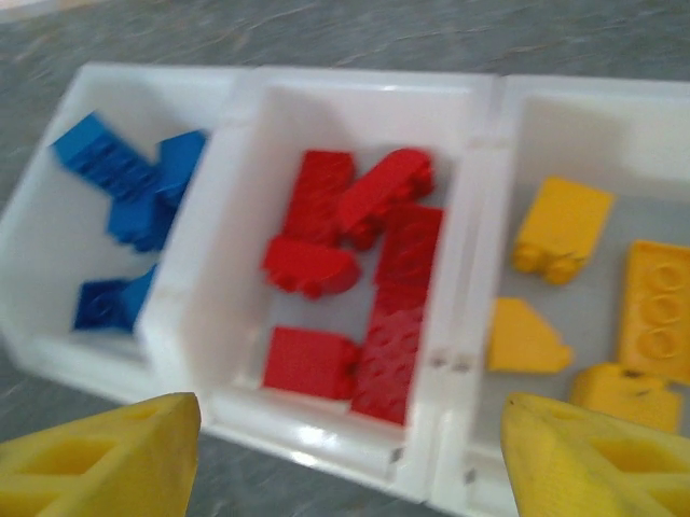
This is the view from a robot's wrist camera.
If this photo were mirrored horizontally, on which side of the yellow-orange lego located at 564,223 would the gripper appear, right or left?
Right
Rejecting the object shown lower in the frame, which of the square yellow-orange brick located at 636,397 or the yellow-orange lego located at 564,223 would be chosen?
The yellow-orange lego
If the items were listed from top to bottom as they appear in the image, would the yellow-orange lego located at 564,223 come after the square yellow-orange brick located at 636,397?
No
